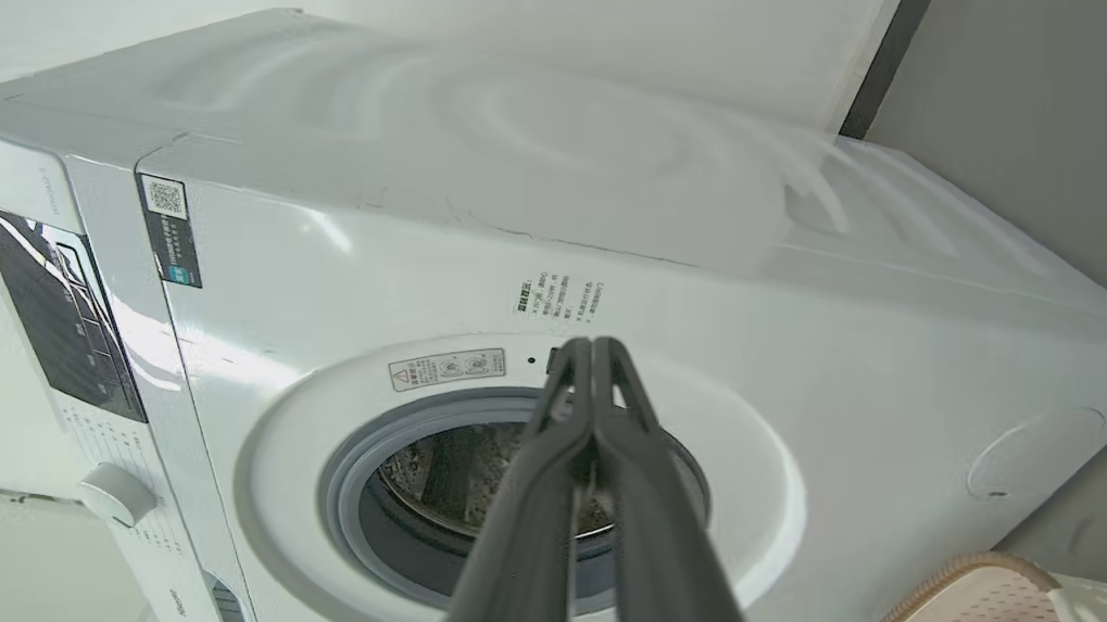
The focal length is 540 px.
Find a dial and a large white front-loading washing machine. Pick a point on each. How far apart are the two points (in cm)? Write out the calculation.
Dial: pixel (117, 493), depth ≈ 41.0 cm
Large white front-loading washing machine: pixel (545, 208), depth ≈ 32.8 cm
Difference across the image ≈ 40.3 cm
Depth difference = 41.0 - 32.8 = 8.2 cm
Straight-line distance = √(difference across the image² + depth difference²) = √(40.3² + 8.2²) = 41.1 cm
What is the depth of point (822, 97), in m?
0.833
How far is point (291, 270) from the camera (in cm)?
30.0
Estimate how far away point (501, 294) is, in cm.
31.3
